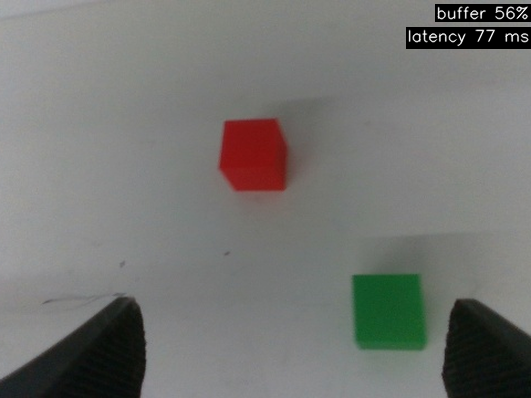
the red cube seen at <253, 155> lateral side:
left
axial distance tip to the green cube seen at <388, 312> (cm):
20.5
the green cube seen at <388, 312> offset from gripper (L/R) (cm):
right: 7.9
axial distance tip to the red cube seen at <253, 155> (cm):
31.8
